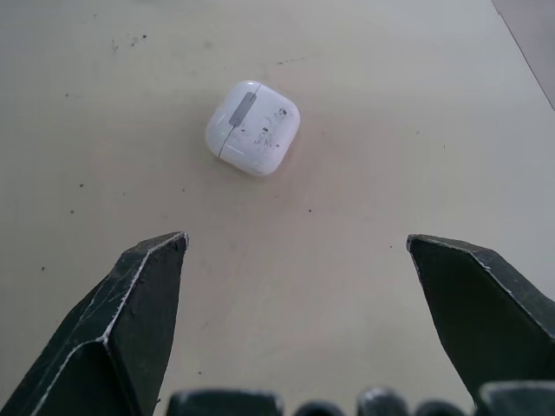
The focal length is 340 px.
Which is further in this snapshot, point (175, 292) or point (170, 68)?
point (170, 68)

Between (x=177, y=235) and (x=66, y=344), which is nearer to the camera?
(x=66, y=344)

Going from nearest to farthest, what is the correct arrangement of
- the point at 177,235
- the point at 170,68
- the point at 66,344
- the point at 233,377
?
1. the point at 66,344
2. the point at 177,235
3. the point at 233,377
4. the point at 170,68

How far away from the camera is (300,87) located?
0.21m

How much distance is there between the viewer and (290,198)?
0.19 metres

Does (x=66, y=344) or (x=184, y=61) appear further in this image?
(x=184, y=61)

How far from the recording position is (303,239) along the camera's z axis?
180 millimetres

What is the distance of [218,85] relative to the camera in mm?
199

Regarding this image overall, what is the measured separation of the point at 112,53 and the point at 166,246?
160 mm

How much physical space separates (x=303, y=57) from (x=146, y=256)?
0.19 metres

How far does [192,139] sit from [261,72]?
6.5cm

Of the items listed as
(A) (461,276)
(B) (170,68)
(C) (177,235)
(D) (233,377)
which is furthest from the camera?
(B) (170,68)

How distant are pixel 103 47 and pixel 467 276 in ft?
0.70

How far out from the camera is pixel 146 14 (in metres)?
0.21

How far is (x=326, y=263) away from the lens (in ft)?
0.58

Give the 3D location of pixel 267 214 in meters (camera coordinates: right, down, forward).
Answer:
(-0.006, 0.003, 0.180)

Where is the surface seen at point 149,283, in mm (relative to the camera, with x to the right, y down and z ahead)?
(-28, 16, 73)

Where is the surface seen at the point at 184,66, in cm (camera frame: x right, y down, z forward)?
(-5.6, -8.4, 19.9)

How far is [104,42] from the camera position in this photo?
19.3 cm

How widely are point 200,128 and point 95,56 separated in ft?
0.24

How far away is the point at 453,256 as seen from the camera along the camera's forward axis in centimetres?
8.0

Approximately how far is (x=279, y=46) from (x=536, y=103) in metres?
0.21

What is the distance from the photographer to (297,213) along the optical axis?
18.4cm
